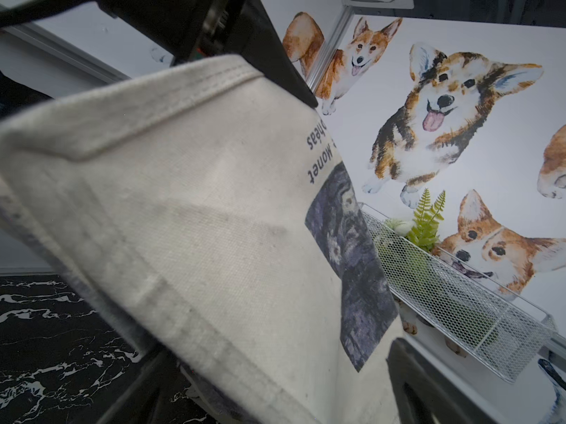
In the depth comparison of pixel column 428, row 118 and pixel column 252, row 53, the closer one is pixel column 252, row 53.
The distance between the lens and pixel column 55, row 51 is 39.7 centimeters.
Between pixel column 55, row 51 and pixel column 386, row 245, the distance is 69.3 centimeters.
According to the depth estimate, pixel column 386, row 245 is 51.9 centimeters from the camera.
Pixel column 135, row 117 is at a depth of 7.7 centimeters.
